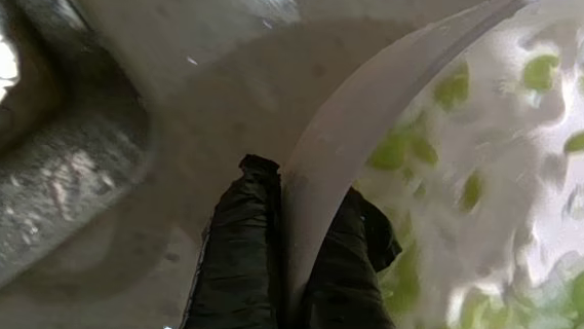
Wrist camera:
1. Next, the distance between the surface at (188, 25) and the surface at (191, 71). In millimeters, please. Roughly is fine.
11 millimetres
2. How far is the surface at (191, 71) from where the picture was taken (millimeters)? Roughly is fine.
176 millimetres
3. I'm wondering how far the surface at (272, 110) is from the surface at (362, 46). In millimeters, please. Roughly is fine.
31 millimetres
